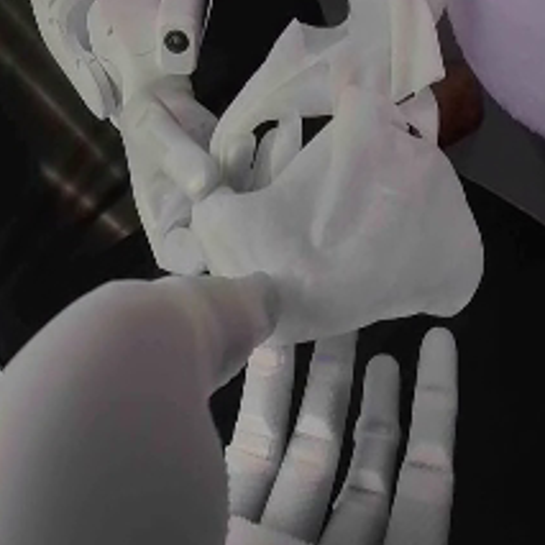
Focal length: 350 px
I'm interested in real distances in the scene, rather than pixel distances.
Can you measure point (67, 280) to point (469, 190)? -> 122.3 centimetres
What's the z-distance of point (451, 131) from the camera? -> 39.5 centimetres
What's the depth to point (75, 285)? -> 114.1 centimetres
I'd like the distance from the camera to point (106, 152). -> 105.2 centimetres
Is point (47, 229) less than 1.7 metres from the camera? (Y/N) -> Y
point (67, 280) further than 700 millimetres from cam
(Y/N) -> Y
